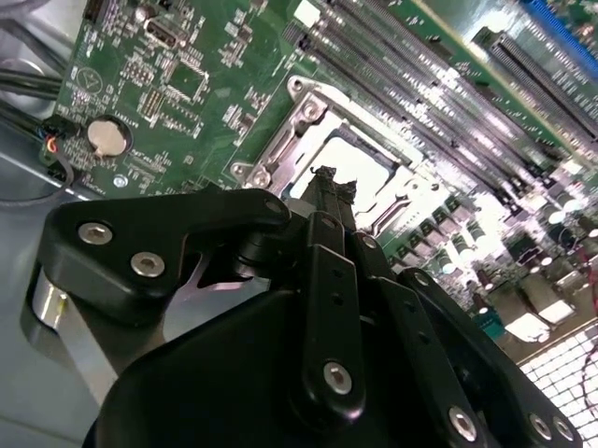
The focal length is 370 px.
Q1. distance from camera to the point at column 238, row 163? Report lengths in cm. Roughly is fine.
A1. 20cm.

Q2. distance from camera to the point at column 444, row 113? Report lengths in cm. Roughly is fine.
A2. 18cm.

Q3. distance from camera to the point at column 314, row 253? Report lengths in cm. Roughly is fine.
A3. 10cm.

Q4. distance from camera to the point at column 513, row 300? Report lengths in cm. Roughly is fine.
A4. 23cm.

